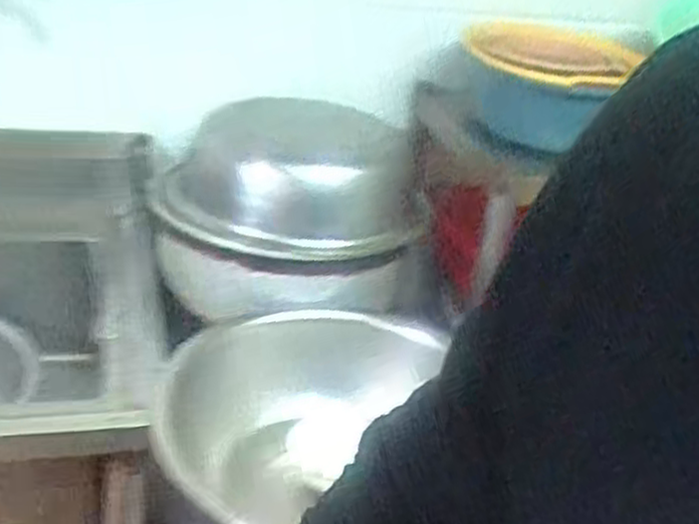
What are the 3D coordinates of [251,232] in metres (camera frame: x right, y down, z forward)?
(-0.128, -0.039, 1.041)

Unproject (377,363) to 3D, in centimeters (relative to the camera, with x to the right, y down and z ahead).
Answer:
(3.9, 14.5, 114.5)

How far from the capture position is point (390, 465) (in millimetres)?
418

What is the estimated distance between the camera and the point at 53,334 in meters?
1.271

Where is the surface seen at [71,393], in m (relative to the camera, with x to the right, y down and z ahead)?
(-0.468, 0.221, 1.337)

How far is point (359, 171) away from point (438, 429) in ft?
2.446

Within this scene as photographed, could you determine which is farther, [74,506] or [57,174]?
[57,174]

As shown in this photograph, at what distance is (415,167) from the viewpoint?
1.176m

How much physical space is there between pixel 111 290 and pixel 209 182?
0.271 m

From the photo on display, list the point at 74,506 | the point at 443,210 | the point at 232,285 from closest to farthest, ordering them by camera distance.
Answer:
1. the point at 74,506
2. the point at 232,285
3. the point at 443,210

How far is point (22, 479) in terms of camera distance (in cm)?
87.1

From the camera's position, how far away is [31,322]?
124.3 cm

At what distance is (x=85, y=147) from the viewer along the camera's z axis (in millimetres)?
1181

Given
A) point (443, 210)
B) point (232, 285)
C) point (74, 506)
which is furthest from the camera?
point (443, 210)

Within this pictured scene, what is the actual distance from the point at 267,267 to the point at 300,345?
125mm

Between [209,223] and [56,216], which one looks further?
[56,216]

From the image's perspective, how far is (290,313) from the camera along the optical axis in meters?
1.075

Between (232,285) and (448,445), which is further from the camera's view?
(232,285)

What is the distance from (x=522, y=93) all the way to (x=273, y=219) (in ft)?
1.612

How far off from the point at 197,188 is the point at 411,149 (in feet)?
1.050

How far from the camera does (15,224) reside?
126.6 centimetres

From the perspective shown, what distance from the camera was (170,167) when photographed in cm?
126.1

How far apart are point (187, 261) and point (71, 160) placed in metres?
0.298
